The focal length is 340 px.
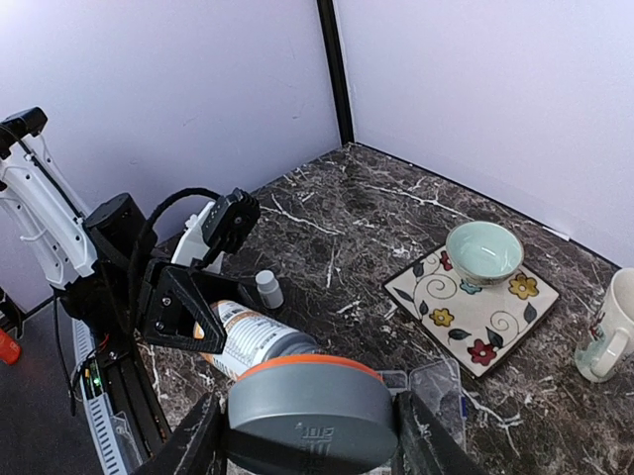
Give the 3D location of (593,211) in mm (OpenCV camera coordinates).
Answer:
(517, -49, 461)

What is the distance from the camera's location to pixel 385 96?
0.772 meters

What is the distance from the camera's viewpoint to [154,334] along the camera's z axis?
240 mm

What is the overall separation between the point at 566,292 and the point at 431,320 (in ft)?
0.793

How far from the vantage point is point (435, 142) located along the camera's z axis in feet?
2.363

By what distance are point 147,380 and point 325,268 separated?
348 millimetres

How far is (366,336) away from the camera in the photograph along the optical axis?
1.512 feet

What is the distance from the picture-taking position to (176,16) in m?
0.564

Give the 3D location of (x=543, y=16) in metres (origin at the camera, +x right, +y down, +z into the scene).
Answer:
(0.376, -0.355, 0.370)

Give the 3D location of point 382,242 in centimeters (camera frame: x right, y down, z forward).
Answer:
(13.4, 0.8, 59.8)

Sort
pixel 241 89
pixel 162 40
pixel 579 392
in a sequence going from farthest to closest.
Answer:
pixel 241 89 > pixel 162 40 > pixel 579 392

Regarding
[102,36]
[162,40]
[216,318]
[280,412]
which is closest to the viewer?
[280,412]

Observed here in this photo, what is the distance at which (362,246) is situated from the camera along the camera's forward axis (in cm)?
60.0

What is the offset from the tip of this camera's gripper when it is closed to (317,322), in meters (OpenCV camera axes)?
(0.014, 0.073, 0.401)

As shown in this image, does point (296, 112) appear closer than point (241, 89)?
No

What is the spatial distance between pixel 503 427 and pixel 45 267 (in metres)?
0.665

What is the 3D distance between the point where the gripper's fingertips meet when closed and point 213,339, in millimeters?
138

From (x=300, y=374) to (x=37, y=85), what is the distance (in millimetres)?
716

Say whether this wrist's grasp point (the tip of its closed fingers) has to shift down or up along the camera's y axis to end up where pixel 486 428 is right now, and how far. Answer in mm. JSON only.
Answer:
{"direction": "down", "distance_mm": 175}

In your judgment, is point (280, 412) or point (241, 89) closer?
point (280, 412)

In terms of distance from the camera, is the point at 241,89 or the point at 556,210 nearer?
the point at 556,210

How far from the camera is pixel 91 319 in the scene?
19.38 inches

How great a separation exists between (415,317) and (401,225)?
225mm

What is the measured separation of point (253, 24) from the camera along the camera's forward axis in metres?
0.668

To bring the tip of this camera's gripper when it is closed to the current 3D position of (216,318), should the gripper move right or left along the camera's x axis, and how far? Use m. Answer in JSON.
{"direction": "left", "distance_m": 0.065}

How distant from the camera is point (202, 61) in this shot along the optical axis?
0.646 m

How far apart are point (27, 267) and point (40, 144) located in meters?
0.464
